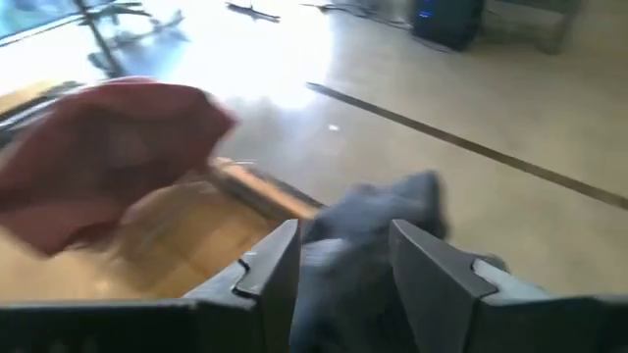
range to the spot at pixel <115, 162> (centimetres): 26.8
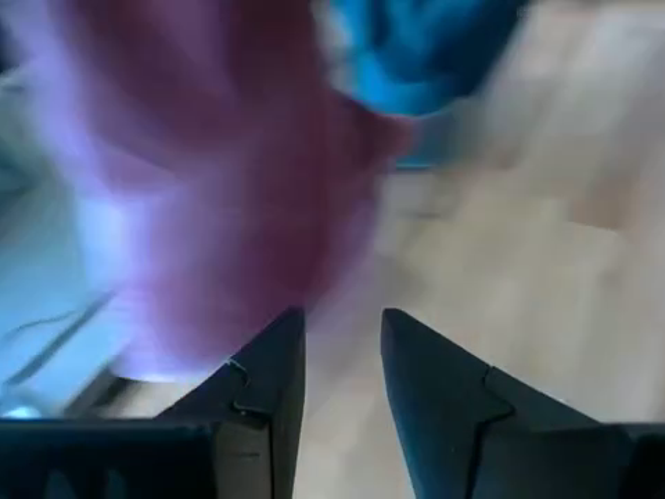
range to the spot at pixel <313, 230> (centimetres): 17.7
